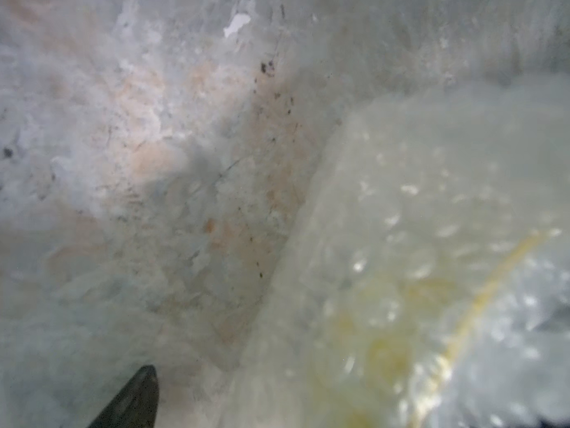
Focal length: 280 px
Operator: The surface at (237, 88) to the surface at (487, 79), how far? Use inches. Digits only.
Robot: 5.3
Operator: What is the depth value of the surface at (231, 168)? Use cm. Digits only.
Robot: 10.1
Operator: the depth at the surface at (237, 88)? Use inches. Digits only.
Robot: 3.9
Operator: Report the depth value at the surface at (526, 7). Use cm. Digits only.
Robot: 16.4
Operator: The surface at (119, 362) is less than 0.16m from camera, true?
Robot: yes
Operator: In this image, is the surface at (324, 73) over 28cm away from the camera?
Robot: no
